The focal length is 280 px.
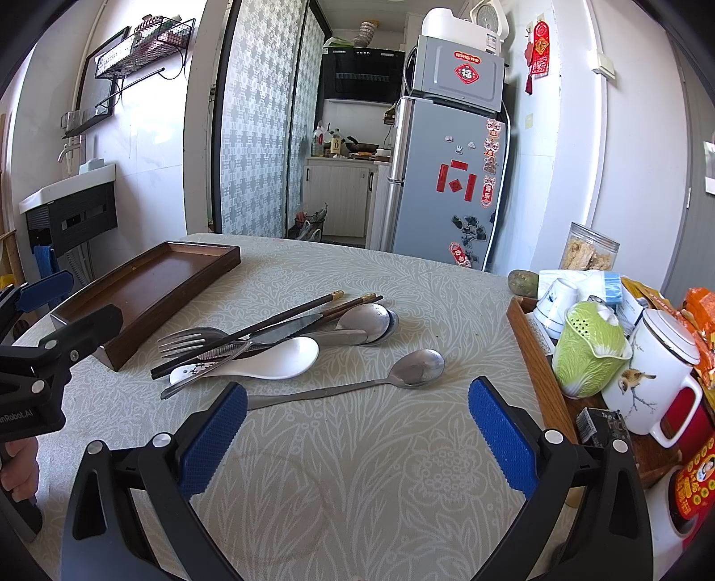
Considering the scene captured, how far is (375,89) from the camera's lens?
6.610 ft

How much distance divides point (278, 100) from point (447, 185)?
1.210m

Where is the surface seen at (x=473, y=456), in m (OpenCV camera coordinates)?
(0.086, 0.114, 0.165)

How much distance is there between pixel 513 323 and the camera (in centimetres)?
32.2

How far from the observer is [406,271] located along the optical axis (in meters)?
0.457

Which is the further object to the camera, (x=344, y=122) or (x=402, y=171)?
(x=344, y=122)

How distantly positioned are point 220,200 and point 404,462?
116.2cm

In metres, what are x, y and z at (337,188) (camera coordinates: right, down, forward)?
(-0.161, -0.934, 2.130)

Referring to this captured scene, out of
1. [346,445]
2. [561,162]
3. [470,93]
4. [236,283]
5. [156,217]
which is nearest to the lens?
[346,445]

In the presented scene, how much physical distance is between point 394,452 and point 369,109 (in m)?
2.780

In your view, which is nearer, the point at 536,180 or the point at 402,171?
the point at 536,180

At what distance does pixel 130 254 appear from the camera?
2.679 ft

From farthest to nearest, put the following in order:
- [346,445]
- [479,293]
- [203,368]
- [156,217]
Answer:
[156,217]
[479,293]
[203,368]
[346,445]

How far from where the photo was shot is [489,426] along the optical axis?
88 millimetres

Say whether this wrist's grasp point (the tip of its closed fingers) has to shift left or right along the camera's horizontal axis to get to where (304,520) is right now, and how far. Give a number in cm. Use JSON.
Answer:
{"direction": "left", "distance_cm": 3.2}

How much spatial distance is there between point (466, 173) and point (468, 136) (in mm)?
137

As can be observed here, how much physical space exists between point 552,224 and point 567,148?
25.1 centimetres

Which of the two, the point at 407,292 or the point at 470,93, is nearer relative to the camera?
the point at 407,292

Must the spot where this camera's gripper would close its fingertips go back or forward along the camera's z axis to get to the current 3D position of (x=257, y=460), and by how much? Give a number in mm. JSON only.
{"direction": "forward", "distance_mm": 23}

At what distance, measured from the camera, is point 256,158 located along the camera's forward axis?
4.052 feet

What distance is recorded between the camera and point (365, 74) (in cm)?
189.9

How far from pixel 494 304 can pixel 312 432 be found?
0.328m

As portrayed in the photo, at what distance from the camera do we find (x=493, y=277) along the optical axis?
479 mm

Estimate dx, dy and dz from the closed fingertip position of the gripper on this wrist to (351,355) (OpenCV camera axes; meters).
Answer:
(-0.006, 0.015, 0.130)

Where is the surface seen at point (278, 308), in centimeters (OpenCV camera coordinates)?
(-9.3, 0.8, 31.8)

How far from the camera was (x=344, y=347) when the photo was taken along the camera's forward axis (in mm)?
267

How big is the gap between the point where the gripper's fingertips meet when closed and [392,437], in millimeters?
85
